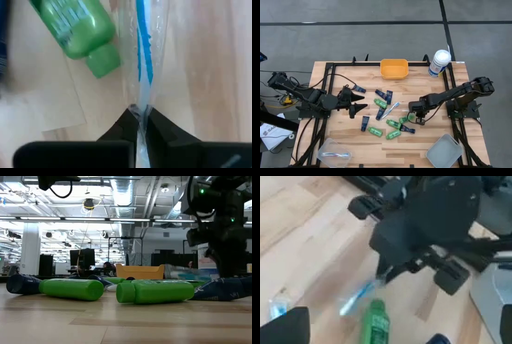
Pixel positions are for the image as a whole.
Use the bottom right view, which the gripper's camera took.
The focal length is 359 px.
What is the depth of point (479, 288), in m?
0.623
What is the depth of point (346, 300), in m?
0.497
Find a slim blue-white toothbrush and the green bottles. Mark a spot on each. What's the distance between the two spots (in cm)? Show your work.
Slim blue-white toothbrush: at (359, 295), depth: about 50.8 cm
Green bottles: at (375, 335), depth: about 44.3 cm
Gap across the image: about 4.8 cm
Depth gap = 50.8 - 44.3 = 6.5 cm
Straight-line distance = sqrt(gap across the image^2 + depth gap^2) = sqrt(4.8^2 + 6.5^2) = 8.1 cm
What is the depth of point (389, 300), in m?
0.537
